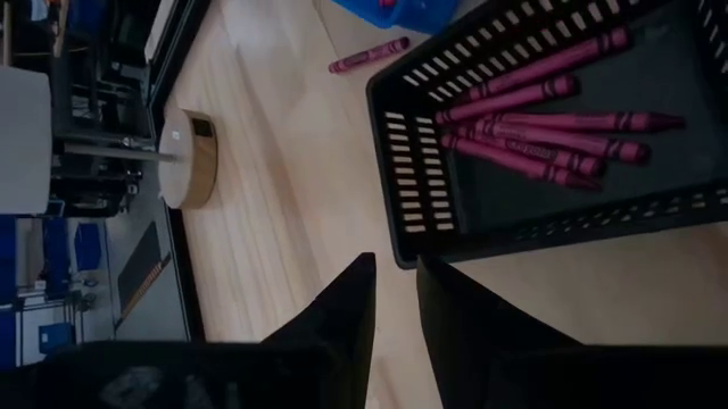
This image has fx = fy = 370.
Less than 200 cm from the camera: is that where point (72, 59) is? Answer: Nope.
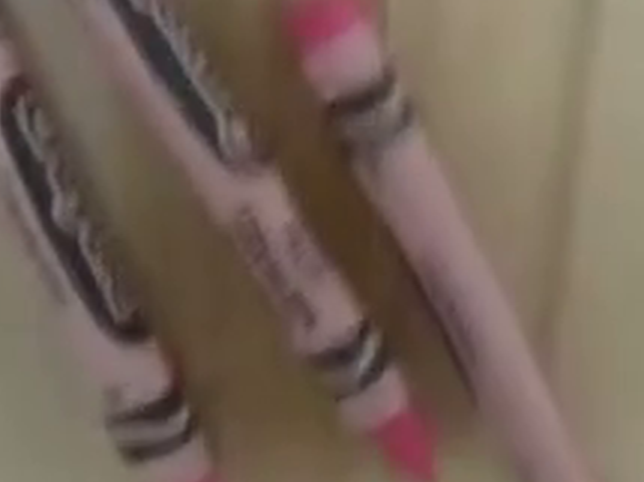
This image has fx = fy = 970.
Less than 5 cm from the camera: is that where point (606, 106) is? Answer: Nope.
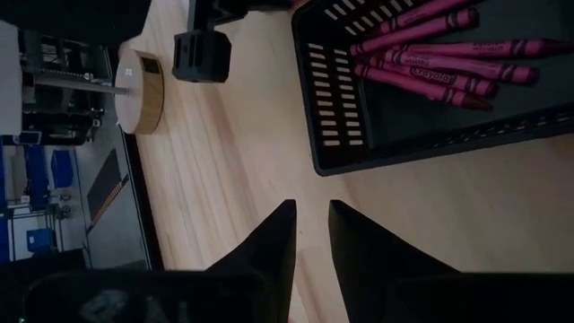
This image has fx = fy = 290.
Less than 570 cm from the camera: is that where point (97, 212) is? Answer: Yep.
